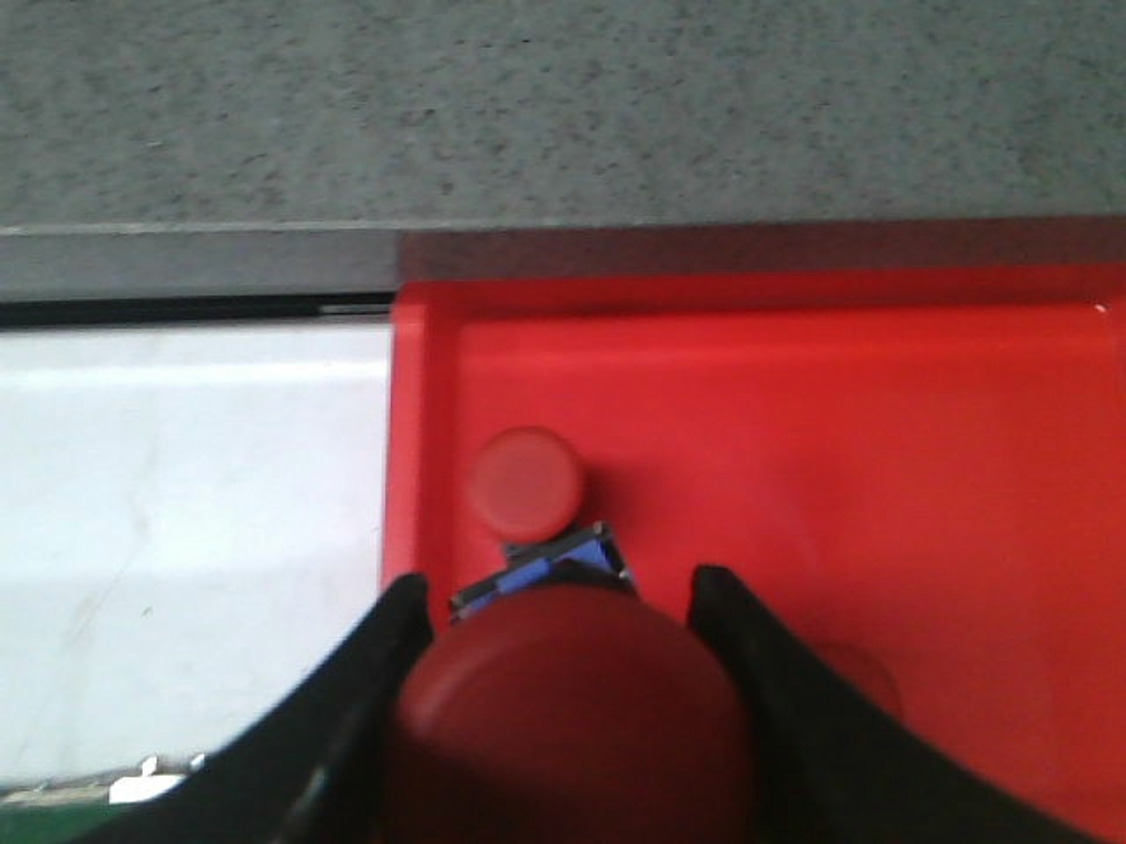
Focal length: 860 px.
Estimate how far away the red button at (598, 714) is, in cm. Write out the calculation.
Real size ≈ 3.3 cm
Opposite edges: (394, 714), (745, 714)
Apparent size = 745 - 394 = 351 px
Distance = focal length × real size / apparent size = 860 × 3.3 / 351 = 8.1 cm
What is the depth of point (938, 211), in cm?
29.3
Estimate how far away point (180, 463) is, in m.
0.357
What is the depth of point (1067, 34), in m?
0.318
